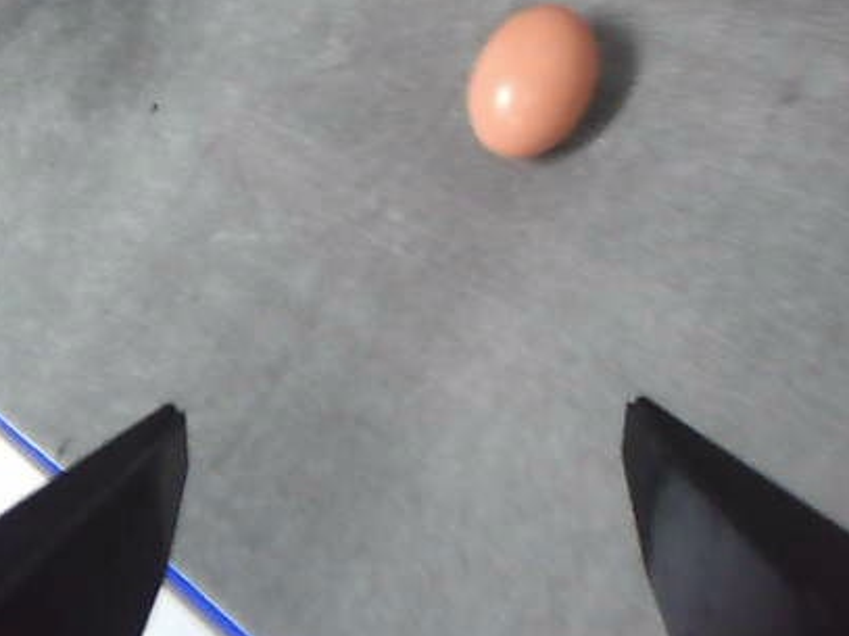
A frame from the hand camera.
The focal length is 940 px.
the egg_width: 0.043 m
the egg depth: 0.329 m
